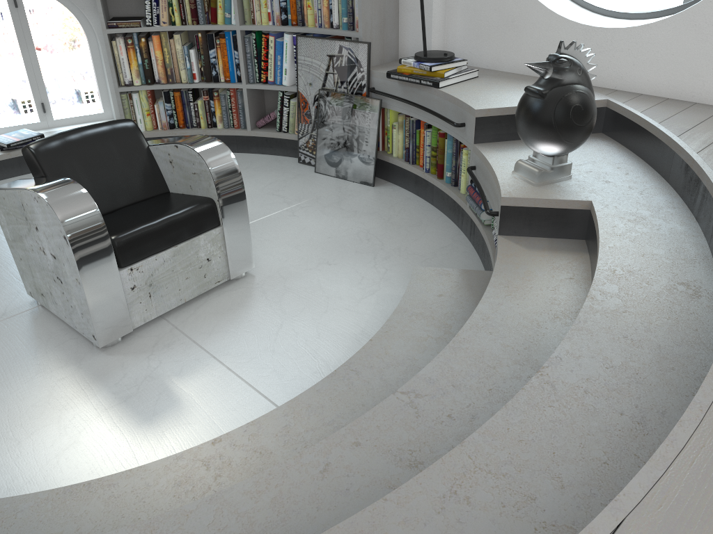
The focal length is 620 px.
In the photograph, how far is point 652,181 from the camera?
8.44 feet

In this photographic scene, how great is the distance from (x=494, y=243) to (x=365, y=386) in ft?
3.76

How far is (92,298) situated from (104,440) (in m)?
0.57

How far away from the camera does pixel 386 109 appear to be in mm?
3888

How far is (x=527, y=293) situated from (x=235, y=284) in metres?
1.41

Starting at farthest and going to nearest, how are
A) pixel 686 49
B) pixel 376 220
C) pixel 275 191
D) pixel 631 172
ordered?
pixel 275 191
pixel 376 220
pixel 686 49
pixel 631 172

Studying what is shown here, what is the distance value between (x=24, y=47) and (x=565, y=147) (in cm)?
387

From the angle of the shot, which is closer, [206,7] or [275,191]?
[275,191]

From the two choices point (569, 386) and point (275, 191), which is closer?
point (569, 386)

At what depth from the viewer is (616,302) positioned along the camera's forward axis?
5.86ft

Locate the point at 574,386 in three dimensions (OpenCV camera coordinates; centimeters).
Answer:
(52, 33, 147)

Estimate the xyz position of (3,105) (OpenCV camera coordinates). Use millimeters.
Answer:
(-14871, -6046, 26025)

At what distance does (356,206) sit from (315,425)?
6.53ft

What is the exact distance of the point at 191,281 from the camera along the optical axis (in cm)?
273

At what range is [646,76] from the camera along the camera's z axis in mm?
3107

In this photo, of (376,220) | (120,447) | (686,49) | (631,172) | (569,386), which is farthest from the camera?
(376,220)

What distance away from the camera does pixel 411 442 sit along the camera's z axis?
1.56 meters

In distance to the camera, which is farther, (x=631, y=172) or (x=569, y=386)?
(x=631, y=172)

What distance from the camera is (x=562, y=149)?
97.9 inches

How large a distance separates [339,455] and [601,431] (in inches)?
24.3

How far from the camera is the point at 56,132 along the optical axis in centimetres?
458

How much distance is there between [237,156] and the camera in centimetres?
454

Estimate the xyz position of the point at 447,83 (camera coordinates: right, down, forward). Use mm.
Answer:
(498, -909, 3386)
